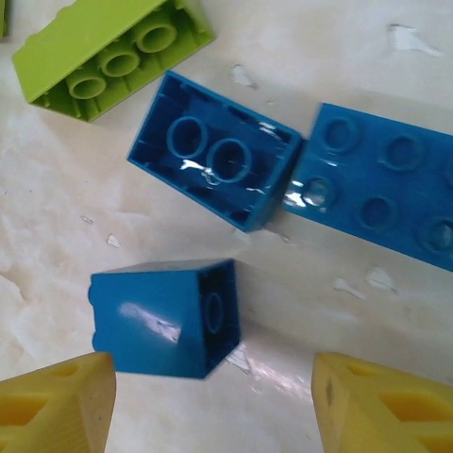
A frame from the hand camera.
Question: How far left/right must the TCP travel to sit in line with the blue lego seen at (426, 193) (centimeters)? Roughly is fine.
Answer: right by 5 centimeters

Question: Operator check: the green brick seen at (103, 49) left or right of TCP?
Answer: left

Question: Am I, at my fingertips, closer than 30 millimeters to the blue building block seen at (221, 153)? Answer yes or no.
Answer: no

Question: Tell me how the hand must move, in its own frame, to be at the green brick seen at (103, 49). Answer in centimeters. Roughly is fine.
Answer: left by 4 centimeters, then up by 7 centimeters, then forward by 7 centimeters

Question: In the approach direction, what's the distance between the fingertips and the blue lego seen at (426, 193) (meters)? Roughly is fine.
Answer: 0.02 meters

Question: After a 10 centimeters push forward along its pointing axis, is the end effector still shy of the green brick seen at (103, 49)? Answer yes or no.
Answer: no

